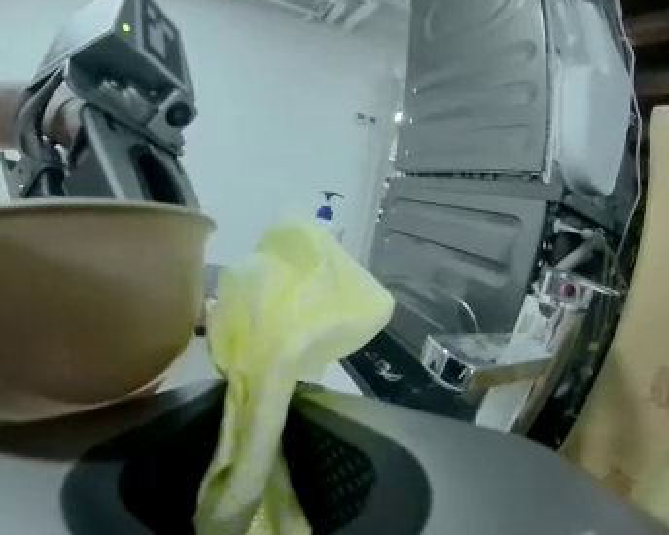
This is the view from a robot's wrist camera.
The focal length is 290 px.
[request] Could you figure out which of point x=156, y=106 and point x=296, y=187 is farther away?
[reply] Point x=296, y=187
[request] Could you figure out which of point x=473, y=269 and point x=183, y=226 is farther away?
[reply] Point x=473, y=269
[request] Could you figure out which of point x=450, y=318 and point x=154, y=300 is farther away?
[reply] Point x=450, y=318
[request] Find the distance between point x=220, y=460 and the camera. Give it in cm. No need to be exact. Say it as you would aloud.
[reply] Nine centimetres
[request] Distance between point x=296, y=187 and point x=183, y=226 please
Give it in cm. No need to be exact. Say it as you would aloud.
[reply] Two hundred twenty-five centimetres
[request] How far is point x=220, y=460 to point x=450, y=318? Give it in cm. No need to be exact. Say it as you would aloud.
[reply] Sixty-six centimetres
